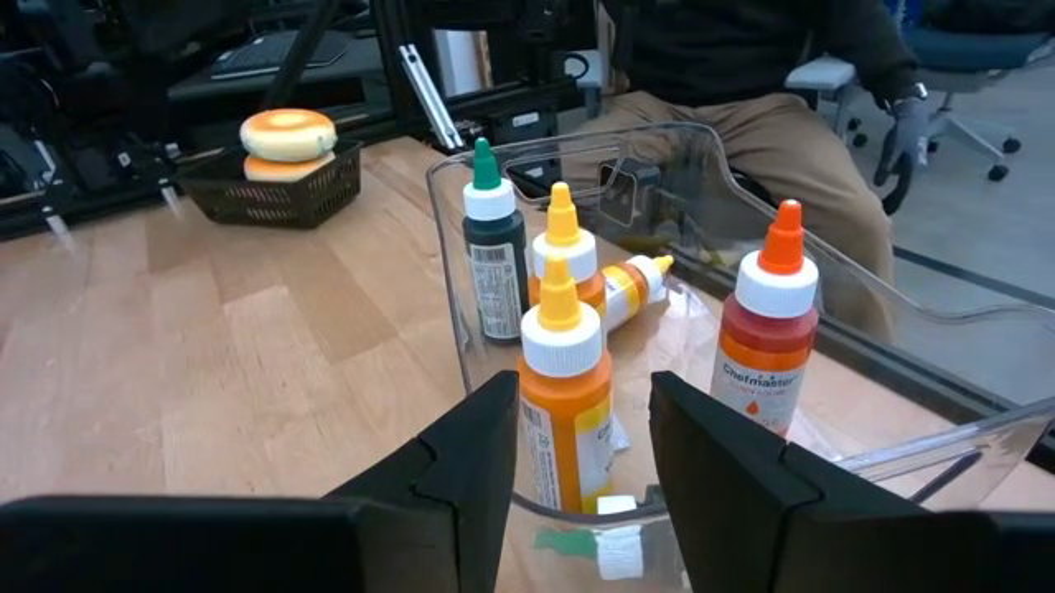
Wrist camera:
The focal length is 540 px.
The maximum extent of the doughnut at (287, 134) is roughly 0.084m.
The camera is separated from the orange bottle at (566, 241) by 0.221m.
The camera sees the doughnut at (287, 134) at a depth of 0.492m.
